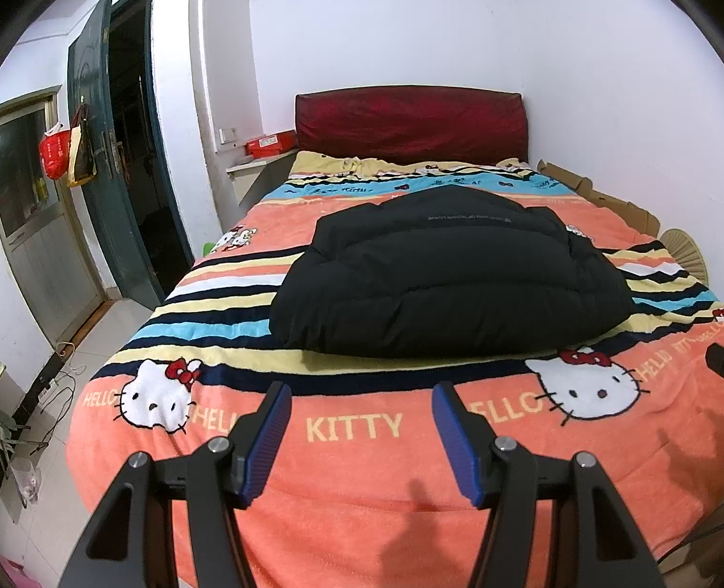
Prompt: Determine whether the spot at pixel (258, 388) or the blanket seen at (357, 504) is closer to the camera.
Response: The blanket seen at (357, 504) is closest.

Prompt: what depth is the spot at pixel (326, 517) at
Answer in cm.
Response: Roughly 19.0 cm.

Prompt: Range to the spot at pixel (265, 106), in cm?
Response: About 160.5 cm.

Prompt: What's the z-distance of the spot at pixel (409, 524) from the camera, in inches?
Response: 7.0 in, roughly.

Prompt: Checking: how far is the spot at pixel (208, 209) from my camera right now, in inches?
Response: Roughly 51.0 in.

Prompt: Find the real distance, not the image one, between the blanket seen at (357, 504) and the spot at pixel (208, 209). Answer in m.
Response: Roughly 1.474 m in a straight line.

